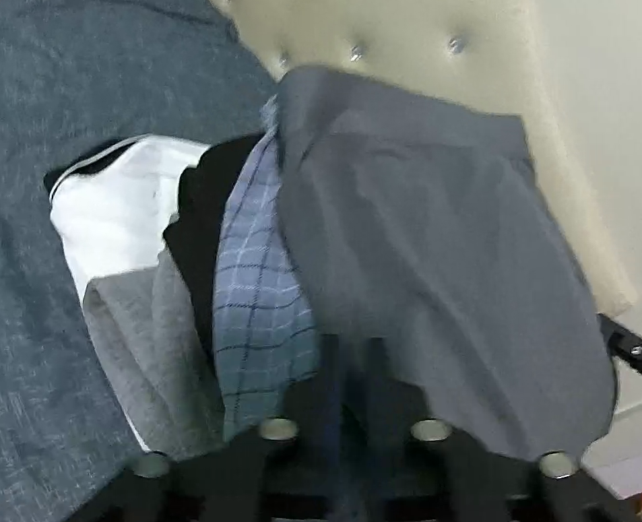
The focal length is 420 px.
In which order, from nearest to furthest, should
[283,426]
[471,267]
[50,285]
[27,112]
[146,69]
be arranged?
[283,426] → [471,267] → [50,285] → [27,112] → [146,69]

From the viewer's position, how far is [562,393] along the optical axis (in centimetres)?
16.6

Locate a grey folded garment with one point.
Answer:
[417,250]

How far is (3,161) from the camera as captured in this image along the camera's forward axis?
345 millimetres

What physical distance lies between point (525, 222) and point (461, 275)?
6.6cm

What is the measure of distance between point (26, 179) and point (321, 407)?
42.7 cm

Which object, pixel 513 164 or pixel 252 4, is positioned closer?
pixel 513 164

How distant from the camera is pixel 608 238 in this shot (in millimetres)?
360

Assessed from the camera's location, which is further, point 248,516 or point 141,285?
point 141,285

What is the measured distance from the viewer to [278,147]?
0.16m

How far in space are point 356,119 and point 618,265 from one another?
358 mm

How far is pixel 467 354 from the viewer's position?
0.472ft

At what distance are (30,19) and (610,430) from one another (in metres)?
0.98

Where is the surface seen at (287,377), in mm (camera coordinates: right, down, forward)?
(-11, 38, 133)

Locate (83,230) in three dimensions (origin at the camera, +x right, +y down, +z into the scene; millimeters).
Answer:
(-180, -20, 278)

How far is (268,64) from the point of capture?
58.8cm

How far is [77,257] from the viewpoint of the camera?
273mm

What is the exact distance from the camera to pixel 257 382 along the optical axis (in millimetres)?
133
